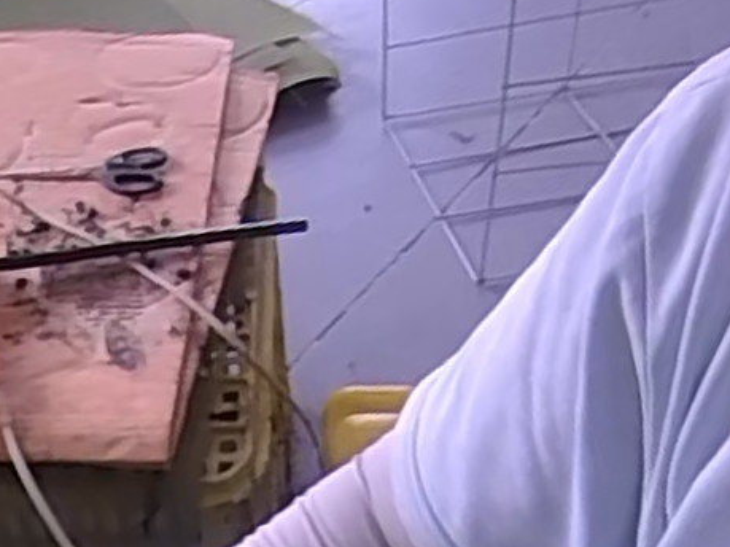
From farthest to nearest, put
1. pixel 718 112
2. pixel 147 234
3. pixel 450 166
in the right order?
pixel 450 166, pixel 147 234, pixel 718 112

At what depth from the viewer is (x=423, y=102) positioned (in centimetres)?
163.9

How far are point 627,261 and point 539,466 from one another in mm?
83

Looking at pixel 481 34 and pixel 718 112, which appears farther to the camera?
pixel 481 34

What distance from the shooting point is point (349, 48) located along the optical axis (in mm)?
1823

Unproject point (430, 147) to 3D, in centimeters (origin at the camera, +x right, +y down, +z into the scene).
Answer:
(8.9, -17.4, 160.0)

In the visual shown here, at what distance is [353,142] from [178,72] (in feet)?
1.759

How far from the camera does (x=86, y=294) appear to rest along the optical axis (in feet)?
2.693

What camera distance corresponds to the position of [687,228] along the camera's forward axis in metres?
0.288

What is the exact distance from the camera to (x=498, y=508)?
375mm

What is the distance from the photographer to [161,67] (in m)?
1.084

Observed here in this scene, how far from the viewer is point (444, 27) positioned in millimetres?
1615

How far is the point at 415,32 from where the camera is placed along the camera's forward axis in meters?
1.602

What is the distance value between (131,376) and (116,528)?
104 millimetres

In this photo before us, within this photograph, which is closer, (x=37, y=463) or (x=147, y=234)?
(x=37, y=463)

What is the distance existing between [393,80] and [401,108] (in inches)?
1.67

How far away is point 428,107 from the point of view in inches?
64.56

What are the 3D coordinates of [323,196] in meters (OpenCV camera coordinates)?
(-0.054, -0.099, 1.485)

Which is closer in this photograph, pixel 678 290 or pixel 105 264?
pixel 678 290

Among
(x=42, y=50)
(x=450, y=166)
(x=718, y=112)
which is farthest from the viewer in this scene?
(x=450, y=166)

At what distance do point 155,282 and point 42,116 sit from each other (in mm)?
266

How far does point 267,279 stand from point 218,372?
0.356 ft

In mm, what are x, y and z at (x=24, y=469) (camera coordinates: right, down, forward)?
(-213, 123, 708)
